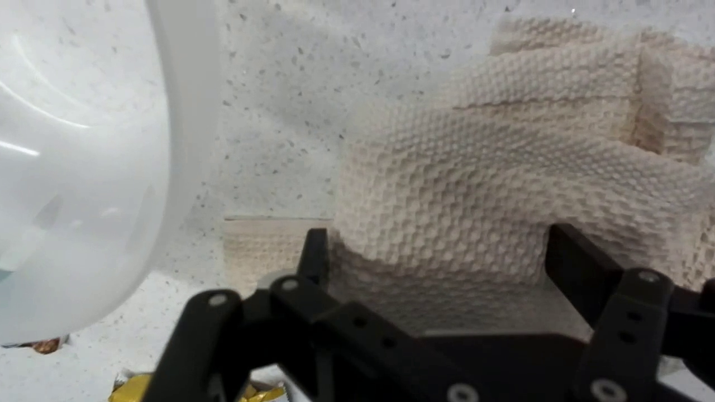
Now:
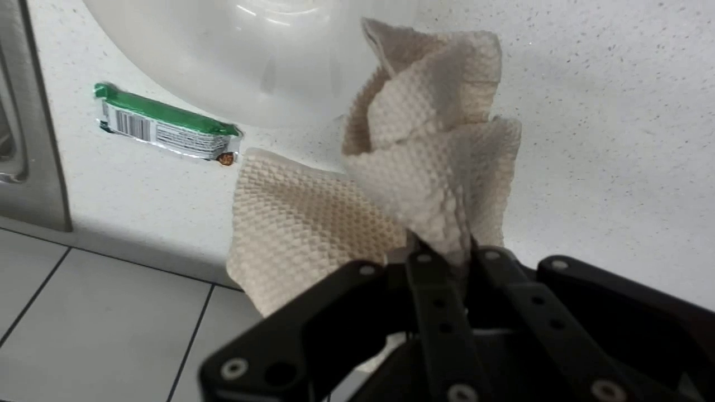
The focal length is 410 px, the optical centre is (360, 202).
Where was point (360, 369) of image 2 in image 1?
moved
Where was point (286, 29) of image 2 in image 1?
[84, 139]
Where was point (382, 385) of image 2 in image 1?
on the gripper
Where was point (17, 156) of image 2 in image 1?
out of view
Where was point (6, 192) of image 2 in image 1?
out of view
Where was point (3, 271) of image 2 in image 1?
out of view
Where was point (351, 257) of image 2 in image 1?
moved
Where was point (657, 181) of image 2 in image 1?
out of view
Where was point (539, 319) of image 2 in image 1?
on the gripper
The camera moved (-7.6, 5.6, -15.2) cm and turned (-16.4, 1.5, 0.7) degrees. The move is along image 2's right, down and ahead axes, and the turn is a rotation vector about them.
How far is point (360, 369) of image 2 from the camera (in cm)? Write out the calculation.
In image 1: it moved, so can't triangulate
Depth ≈ 11.8 cm
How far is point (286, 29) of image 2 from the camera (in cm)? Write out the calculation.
In image 1: (84, 139)
Lens distortion: small
Without the rotation = (84, 139) rotated by (16.4, -1.5, -0.7) degrees = (40, 11)
Shift in x = 40 - 286 = -246 px
Pixels from centre = 40 - 360 = -320 px
Depth = (focal length * move right - pixels from centre * move ahead) / shift = (410 * (-7.6) - (-320) * (-15.2)) / (-246) = (-3116 - 4864) / (-246) = -7980 / (-246) = 32.4 cm
